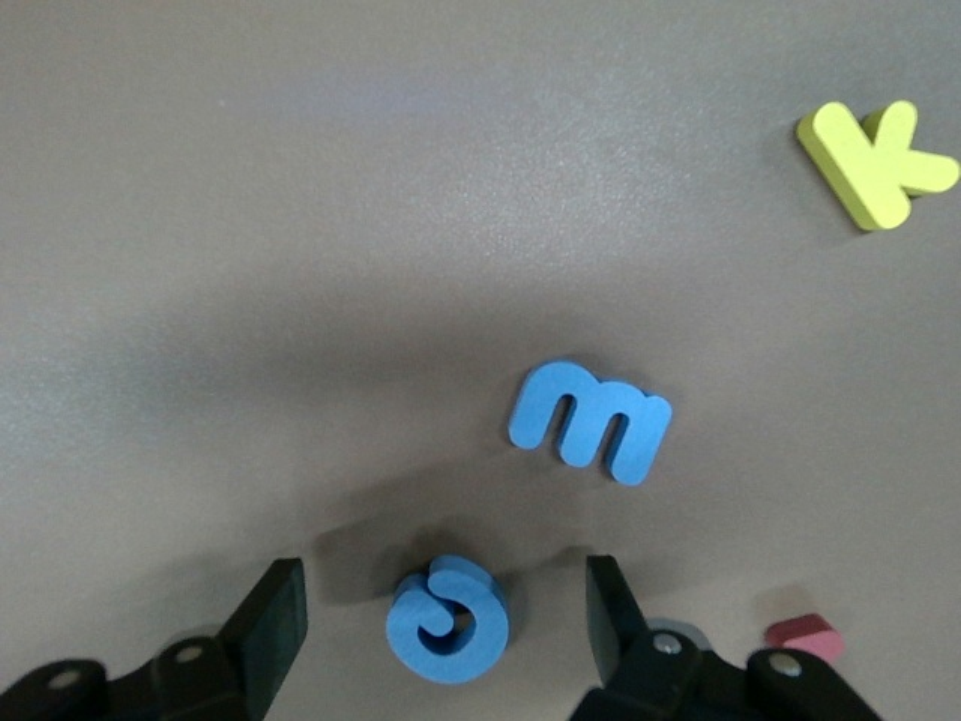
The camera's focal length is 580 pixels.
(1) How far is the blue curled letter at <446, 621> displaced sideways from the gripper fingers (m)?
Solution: 0.001 meters to the right.
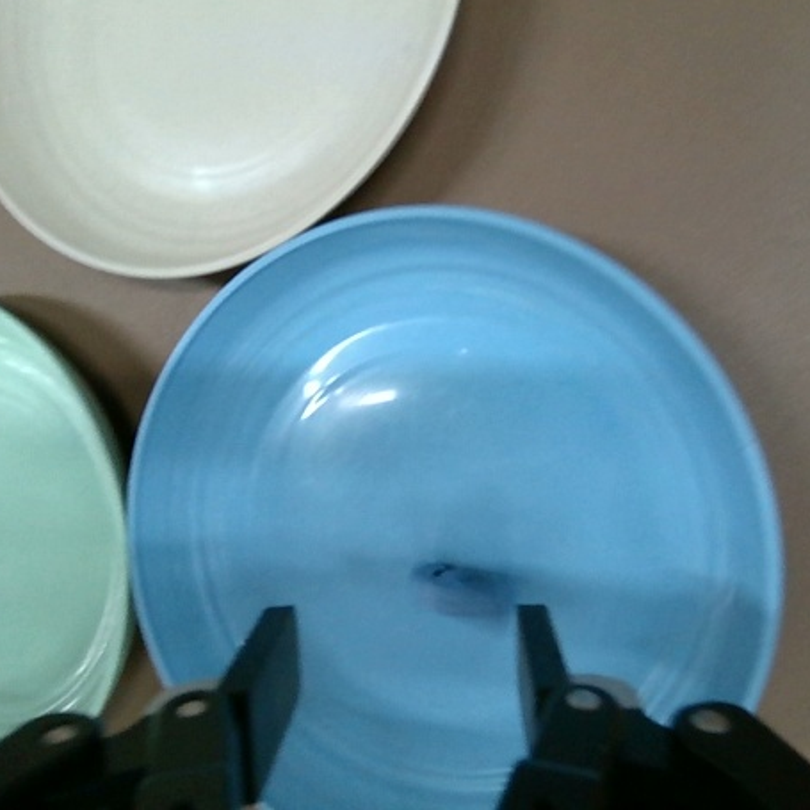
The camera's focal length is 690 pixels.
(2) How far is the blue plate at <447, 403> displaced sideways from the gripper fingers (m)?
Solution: 0.010 meters to the right.
